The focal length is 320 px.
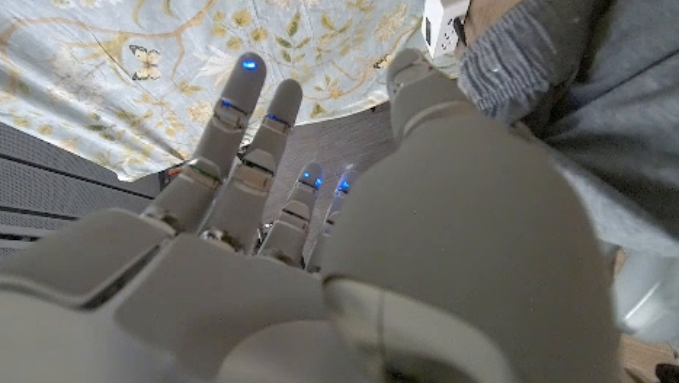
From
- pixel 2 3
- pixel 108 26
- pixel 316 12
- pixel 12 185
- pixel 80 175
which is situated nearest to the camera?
pixel 2 3

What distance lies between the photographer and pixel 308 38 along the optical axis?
0.594m

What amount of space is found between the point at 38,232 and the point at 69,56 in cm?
108.7

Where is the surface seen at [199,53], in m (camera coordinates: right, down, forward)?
(-0.244, -0.222, 0.528)

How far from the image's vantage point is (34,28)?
387 mm

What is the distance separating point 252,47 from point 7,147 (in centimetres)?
118.5

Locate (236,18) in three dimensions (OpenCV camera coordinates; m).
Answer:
(-0.167, -0.256, 0.491)

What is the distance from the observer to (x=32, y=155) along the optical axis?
1130 millimetres

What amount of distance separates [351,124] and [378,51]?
108.9cm

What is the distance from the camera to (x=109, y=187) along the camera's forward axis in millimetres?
1489

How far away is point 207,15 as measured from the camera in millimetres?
467

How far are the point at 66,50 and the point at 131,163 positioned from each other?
0.396 meters

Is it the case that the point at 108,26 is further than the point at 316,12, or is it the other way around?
the point at 316,12

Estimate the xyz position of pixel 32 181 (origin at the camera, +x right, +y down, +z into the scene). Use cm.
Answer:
(-121.0, -3.6, 112.5)

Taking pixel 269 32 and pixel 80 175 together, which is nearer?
pixel 269 32

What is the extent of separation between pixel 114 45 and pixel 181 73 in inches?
4.64

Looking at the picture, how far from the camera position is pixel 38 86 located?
0.471 metres

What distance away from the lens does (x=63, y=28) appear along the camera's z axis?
1.319ft

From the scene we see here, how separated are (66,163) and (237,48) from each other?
1248 mm

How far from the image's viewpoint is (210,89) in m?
0.626

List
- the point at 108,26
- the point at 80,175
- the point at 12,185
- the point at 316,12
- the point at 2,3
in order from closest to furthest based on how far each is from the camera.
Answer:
the point at 2,3, the point at 108,26, the point at 316,12, the point at 12,185, the point at 80,175

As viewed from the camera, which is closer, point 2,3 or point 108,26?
point 2,3

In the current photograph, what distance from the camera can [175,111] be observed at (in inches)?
25.50
